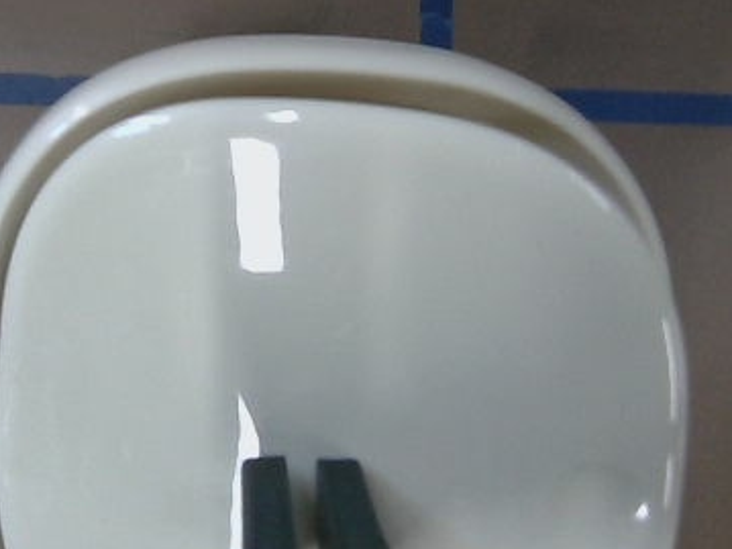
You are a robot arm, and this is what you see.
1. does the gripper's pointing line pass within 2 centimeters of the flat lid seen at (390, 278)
No
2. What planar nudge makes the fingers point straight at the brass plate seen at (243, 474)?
No brass plate in view, so I can't say.
